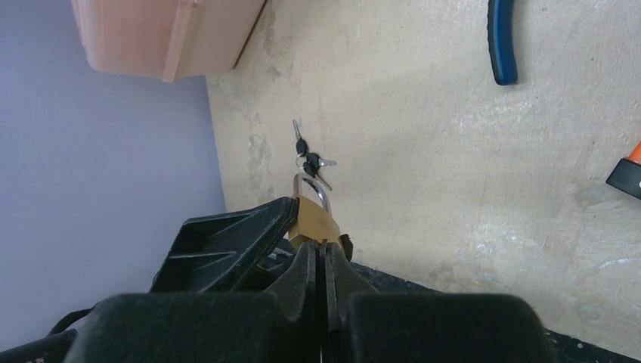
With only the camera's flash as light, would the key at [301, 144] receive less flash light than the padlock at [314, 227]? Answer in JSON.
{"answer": "yes"}

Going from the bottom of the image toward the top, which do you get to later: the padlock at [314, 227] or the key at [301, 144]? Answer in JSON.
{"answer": "the key"}

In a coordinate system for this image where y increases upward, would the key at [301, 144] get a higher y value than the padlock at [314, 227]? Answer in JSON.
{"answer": "yes"}

